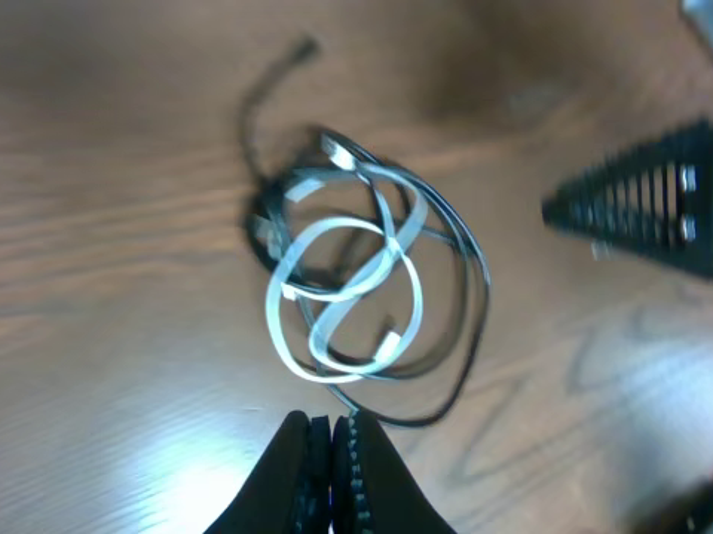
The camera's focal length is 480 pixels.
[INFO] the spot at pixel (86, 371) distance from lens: 11.1 in
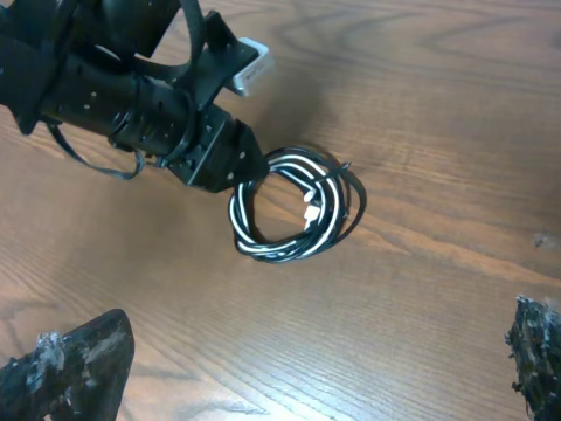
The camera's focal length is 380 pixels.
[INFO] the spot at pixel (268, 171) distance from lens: 15.5 in
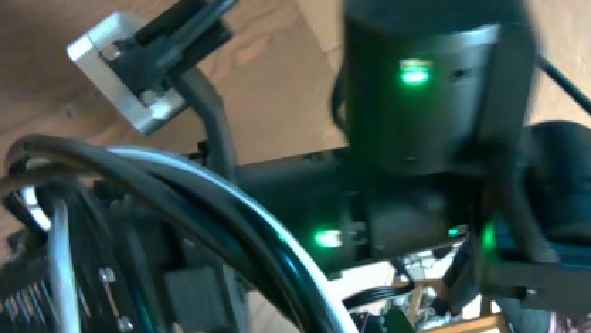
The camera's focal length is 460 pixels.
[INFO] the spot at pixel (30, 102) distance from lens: 15.8 in
